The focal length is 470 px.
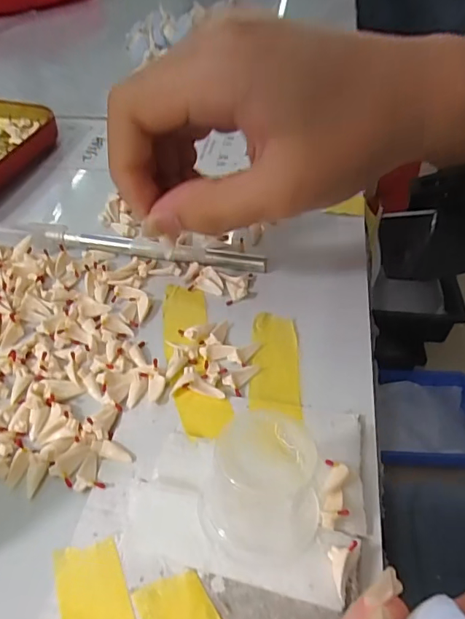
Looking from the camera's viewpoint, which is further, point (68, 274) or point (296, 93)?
point (68, 274)

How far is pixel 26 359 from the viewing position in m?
0.198

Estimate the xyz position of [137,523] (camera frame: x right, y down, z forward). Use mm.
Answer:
(-31, 69, 140)

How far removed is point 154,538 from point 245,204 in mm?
122

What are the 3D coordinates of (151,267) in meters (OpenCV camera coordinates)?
(-0.040, -0.018, 0.239)

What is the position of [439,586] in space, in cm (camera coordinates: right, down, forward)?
(12.6, 16.9, 26.3)

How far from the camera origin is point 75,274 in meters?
0.241

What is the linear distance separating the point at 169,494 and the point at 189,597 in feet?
0.110

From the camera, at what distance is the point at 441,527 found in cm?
30.5

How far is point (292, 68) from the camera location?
173 mm

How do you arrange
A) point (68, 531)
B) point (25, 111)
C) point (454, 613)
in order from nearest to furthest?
point (454, 613)
point (68, 531)
point (25, 111)

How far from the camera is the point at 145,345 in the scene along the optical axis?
20.6cm

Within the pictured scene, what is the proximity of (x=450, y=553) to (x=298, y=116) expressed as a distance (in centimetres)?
27.4

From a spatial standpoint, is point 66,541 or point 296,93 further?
point 296,93

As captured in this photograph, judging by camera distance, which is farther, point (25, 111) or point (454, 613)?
point (25, 111)

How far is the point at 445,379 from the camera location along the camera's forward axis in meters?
1.117

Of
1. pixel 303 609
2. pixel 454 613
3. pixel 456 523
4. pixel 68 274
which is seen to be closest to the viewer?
pixel 454 613

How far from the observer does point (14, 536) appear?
0.141 metres

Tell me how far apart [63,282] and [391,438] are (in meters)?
0.907

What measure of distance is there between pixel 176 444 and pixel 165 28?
1.330ft

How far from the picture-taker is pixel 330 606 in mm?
121

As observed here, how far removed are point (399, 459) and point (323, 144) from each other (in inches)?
36.33

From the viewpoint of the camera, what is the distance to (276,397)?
182 mm
